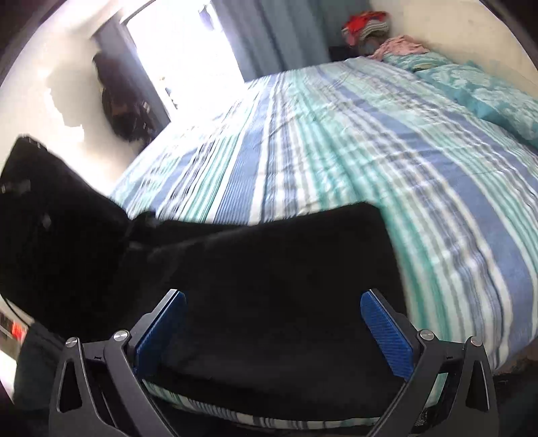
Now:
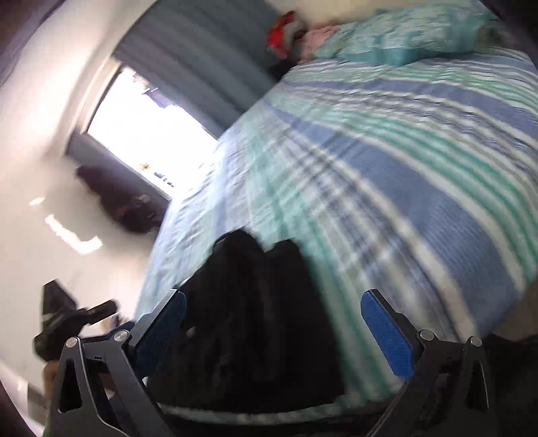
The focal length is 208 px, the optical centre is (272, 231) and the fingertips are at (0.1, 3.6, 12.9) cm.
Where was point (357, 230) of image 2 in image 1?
[447, 229]
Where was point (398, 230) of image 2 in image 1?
[480, 248]
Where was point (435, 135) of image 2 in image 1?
[508, 191]
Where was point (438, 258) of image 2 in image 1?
[505, 285]
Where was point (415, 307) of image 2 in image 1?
[488, 320]
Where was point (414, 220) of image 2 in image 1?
[490, 246]
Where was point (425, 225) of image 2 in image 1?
[499, 255]
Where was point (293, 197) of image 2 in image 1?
[365, 163]
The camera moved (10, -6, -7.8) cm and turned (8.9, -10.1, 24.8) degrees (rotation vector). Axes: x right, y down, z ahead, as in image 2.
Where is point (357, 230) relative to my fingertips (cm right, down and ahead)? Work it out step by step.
Match in image 1: (447, 229)
Lens distortion: too large to triangulate
Depth by eye ≈ 20.3 cm
Right of the camera ≈ 8.8 cm
Down from the camera ≈ -0.1 cm
Offset = (right, down, depth) - fingertips = (8.8, -0.1, 20.3) - (0.1, 3.6, 12.9) = (8.7, -3.7, 7.4) cm
Would the fingertips close on that exact spot? no
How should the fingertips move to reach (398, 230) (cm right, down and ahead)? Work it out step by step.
Match in image 1: (480, 248)
Lens distortion: too large to triangulate
Depth by eye ≈ 16.8 cm
Right of the camera ≈ 11.8 cm
Down from the camera ≈ -0.1 cm
Offset = (right, down, depth) - fingertips = (11.8, -0.1, 16.8) - (0.1, 3.6, 12.9) = (11.7, -3.7, 3.9) cm
Would the fingertips close on that exact spot? no
